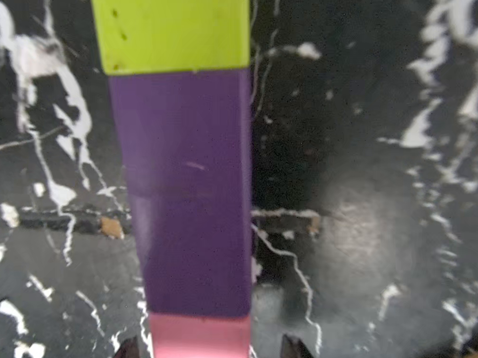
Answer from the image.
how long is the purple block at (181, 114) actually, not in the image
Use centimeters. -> 5.7 cm
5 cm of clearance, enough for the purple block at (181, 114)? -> yes
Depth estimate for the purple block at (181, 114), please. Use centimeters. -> 6.6 cm
